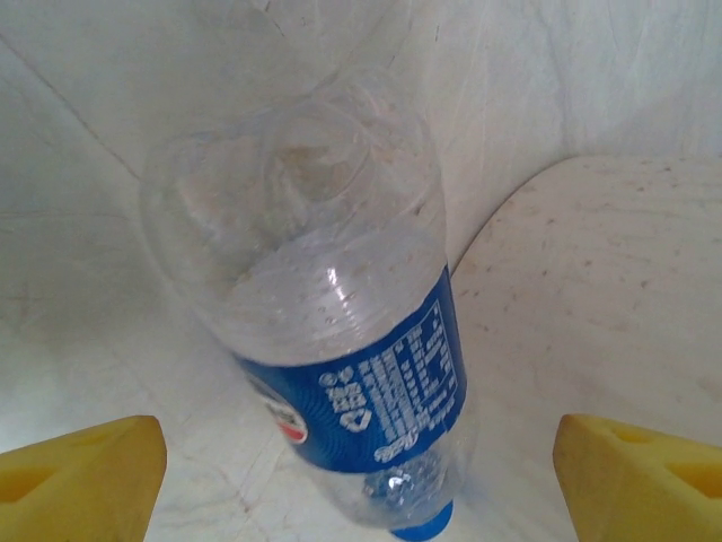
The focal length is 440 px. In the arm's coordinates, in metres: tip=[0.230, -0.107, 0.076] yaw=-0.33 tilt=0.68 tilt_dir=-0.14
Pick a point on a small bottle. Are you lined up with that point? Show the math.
Small bottle: at (342, 372)
Going straight down, the gripper lands at: (341, 426)
Error right in the image ≈ -0.001 m
Error up in the image ≈ 0.015 m
Image right, in the arm's axes = (cos(yaw), sin(yaw)) = (cos(-0.33), sin(-0.33)) = (0.946, -0.324)
Image up, in the arm's axes = (-sin(yaw), cos(yaw)) = (0.324, 0.946)
Move = error right × image right + error up × image up = -0.001 × (0.946, -0.324) + 0.015 × (0.324, 0.946) = (0.004, 0.015) m
Target = tip + move = (0.230, -0.107) + (0.004, 0.015) = (0.234, -0.092) m
Length of the move = √(0.004² + 0.015²) = 0.016 m
Lined up (within 0.02 m)? 0.016 < 0.02, so yes
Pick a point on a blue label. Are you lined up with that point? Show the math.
Blue label: at (369, 409)
Going straight down, the gripper lands at: (341, 426)
Error right in the image ≈ 0.006 m
Error up in the image ≈ 0.004 m
Image right, in the arm's axes = (cos(yaw), sin(yaw)) = (cos(-0.33), sin(-0.33)) = (0.946, -0.324)
Image up, in the arm's axes = (-sin(yaw), cos(yaw)) = (0.324, 0.946)
Move = error right × image right + error up × image up = 0.006 × (0.946, -0.324) + 0.004 × (0.324, 0.946) = (0.007, 0.002) m
Target = tip + move = (0.230, -0.107) + (0.007, 0.002) = (0.237, -0.105) m
Length of the move = √(0.007² + 0.002²) = 0.007 m
Lined up (within 0.02 m)? 0.007 < 0.02, so yes
